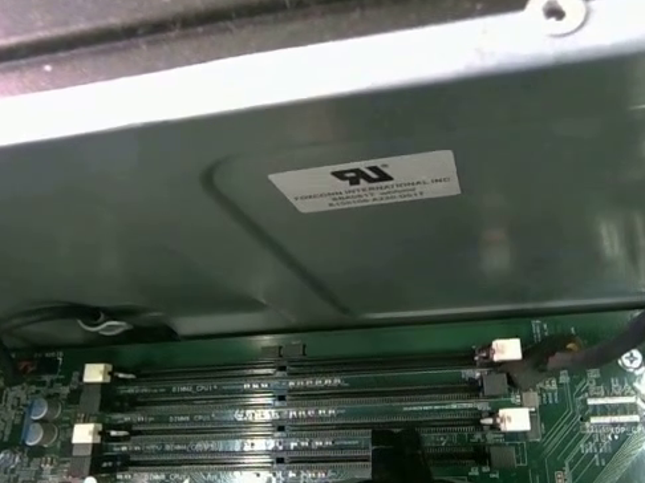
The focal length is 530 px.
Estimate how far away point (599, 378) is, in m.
0.166
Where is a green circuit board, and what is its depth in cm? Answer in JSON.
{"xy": [214, 421], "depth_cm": 18.2}
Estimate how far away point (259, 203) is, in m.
0.092
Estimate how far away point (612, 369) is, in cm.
16.6
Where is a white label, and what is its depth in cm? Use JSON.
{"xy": [412, 177], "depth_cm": 8.5}
